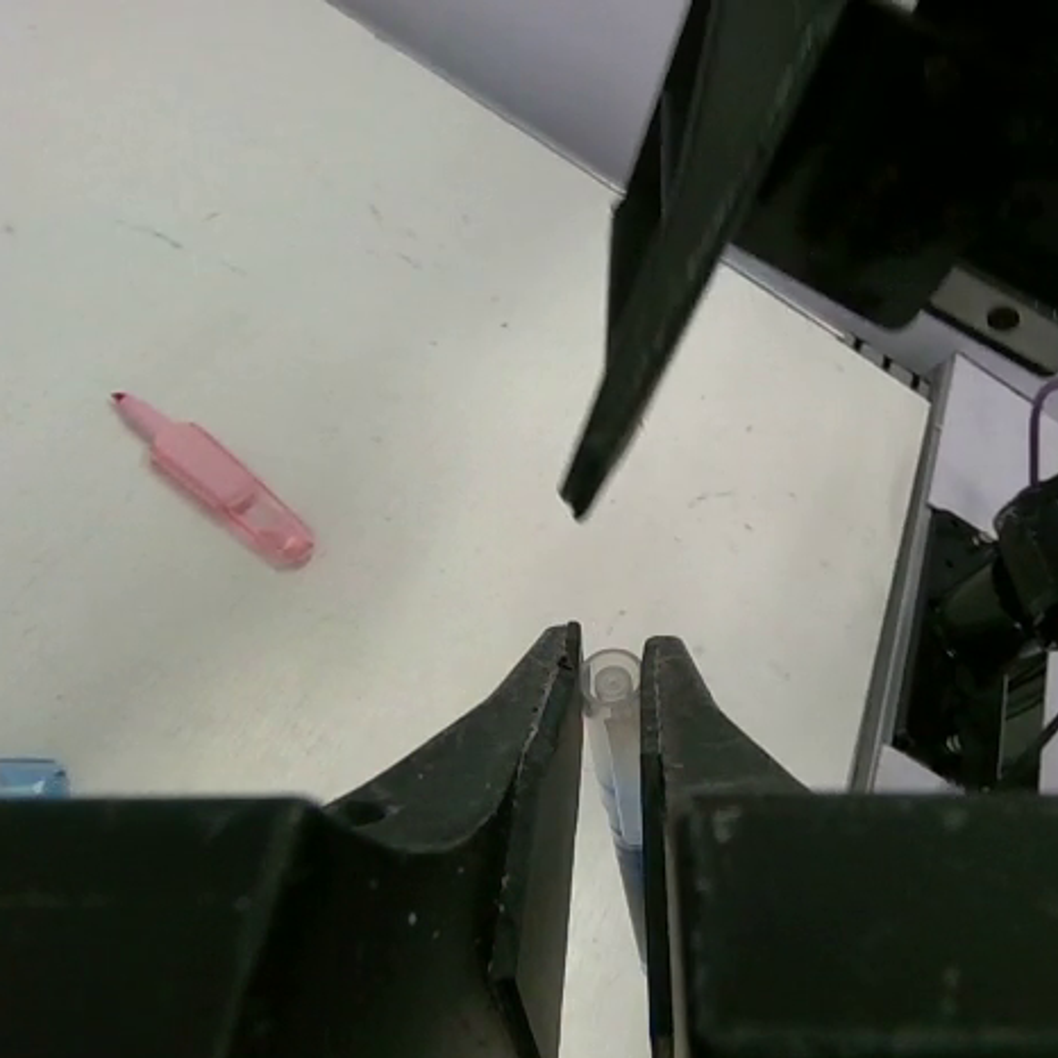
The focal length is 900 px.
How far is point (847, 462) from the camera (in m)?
0.637
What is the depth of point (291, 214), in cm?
52.6
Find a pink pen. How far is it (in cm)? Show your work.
Location: (189, 455)
Edges: (114, 394), (309, 556)
Size in pixels = √((309 - 114)² + (556 - 394)²) = 254 px
Actual size ≈ 11.9 cm
Depth = focal length · actual size / size in pixels = 900 · 11.9 / 254 = 42.2 cm
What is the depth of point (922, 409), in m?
0.709
